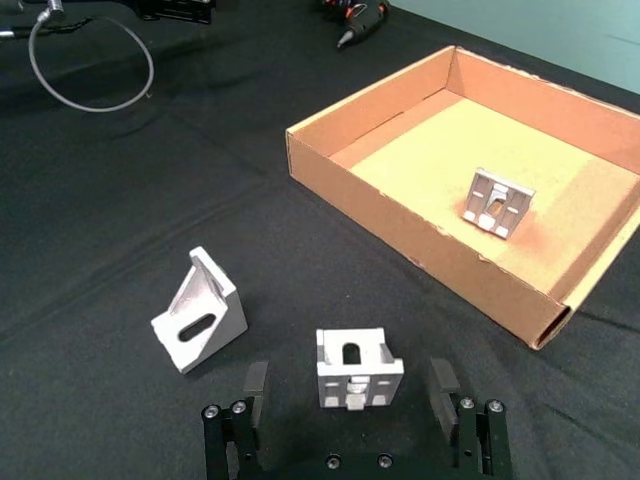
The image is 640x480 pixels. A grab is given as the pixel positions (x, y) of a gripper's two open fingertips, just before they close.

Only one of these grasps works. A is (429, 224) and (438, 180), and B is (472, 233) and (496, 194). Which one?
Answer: B

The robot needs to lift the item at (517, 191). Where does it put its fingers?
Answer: [[442, 188], [537, 252]]

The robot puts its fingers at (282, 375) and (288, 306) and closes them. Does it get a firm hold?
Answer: No

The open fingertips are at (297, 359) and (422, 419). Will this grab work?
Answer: Yes

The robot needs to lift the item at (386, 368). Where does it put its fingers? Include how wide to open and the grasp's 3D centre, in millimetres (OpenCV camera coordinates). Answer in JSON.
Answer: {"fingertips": [[296, 386], [415, 401]], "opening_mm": 55, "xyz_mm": [16, 70, 181]}

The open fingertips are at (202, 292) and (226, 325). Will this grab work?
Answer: No

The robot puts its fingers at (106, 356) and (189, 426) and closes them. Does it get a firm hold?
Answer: No

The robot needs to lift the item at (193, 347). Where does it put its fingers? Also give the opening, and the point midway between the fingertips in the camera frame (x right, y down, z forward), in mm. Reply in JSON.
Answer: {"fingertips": [[170, 286], [253, 340]], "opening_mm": 59, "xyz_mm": [-58, 38, 208]}

